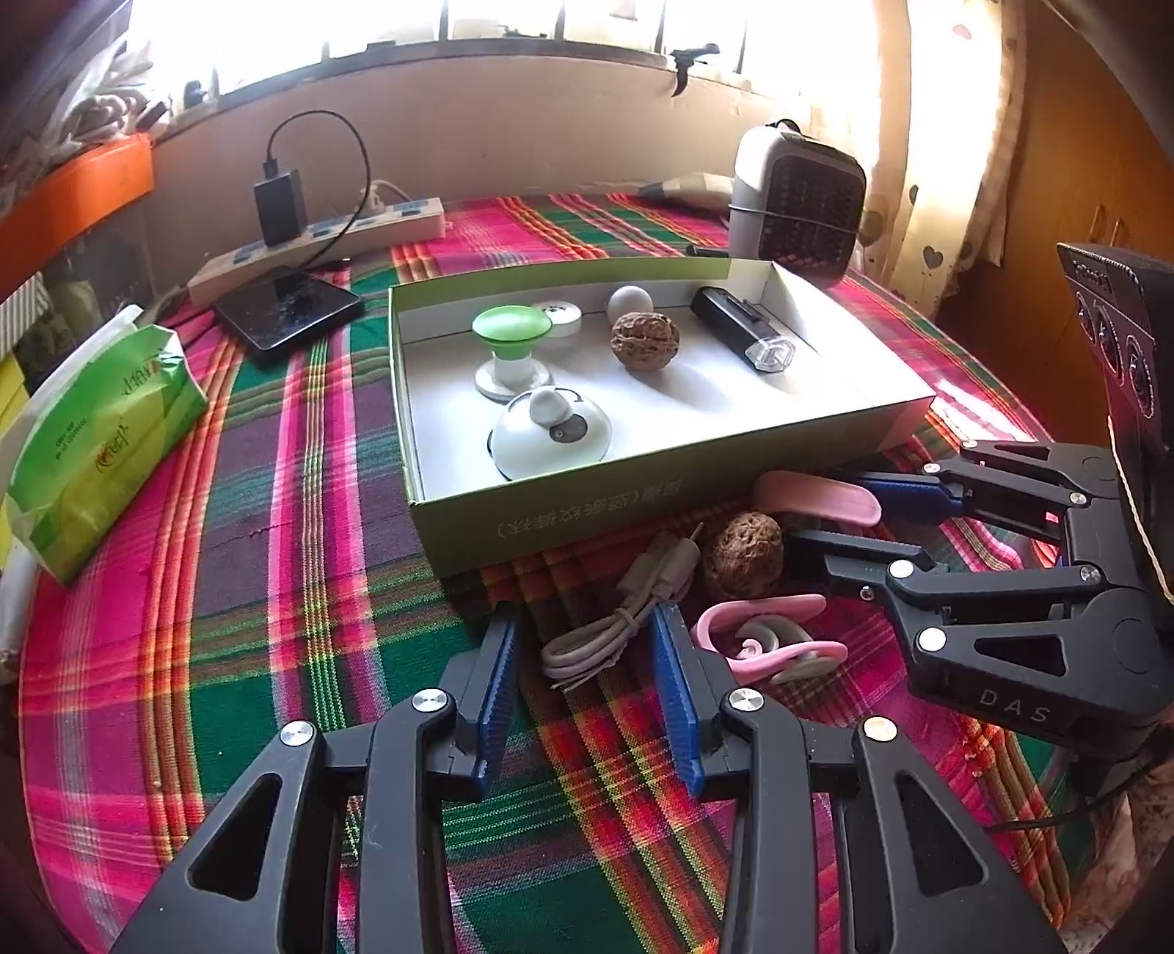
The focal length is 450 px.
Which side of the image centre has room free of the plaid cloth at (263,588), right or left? right
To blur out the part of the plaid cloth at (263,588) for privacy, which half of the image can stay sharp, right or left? right
